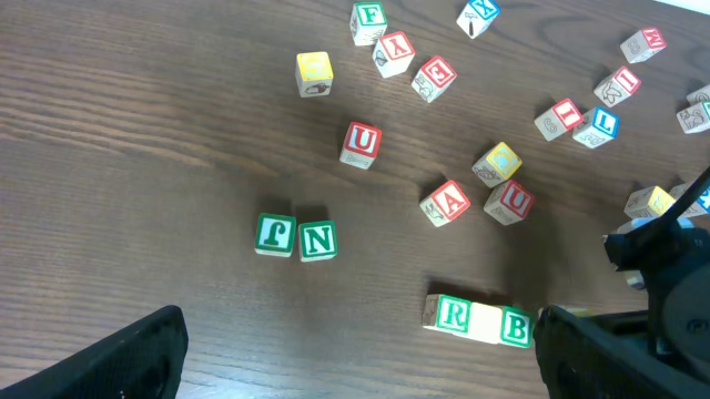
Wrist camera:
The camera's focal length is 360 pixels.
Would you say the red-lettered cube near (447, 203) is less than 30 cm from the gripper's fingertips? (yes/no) Yes
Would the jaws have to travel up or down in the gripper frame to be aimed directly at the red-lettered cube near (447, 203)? Down
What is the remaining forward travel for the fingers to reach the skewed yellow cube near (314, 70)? 290 mm
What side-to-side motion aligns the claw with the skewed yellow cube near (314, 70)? 41 mm to the left
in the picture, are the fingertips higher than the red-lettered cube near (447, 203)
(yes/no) No
